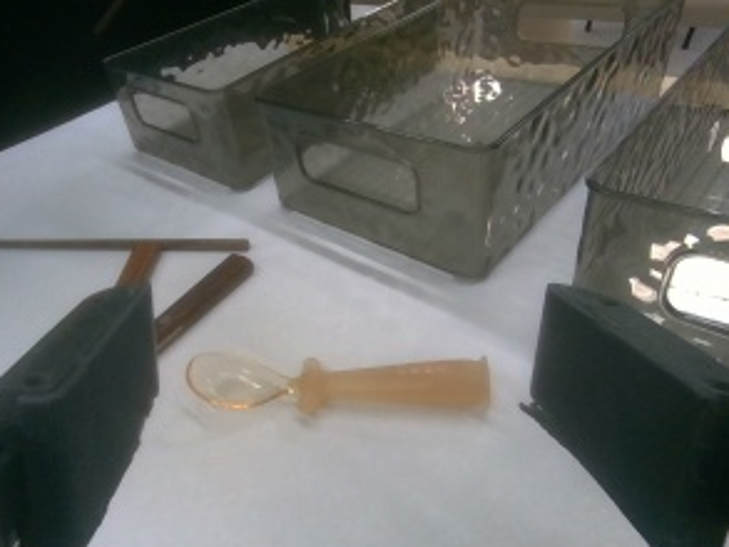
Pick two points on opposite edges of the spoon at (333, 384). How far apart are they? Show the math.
Actual size ≈ 13.6 cm
Edges: (187, 382), (488, 388)
Size in the image = sqrt((488 - 187)^2 + (388 - 382)^2) = 301 px
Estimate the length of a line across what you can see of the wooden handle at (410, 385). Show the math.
Actual size ≈ 8.0 cm
Edges: (297, 385), (488, 385)
Size in the image = 488 - 297 = 191 px
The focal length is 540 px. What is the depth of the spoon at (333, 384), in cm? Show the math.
Distance = focal length * actual size / size in the image = 540 * 13.6 / 301 = 24.4 cm
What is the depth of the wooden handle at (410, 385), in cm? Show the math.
Distance = focal length * actual size / size in the image = 540 * 8.0 / 191 = 22.6 cm
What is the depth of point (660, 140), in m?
0.256
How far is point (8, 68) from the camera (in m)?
0.956
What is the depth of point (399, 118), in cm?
42.6
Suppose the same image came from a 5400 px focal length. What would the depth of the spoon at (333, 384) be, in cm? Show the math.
Distance = focal length * actual size / size in the image = 5400 * 13.6 / 301 = 244.0 cm
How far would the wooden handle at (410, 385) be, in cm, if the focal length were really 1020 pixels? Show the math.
Distance = focal length * actual size / size in the image = 1020 * 8.0 / 191 = 42.7 cm
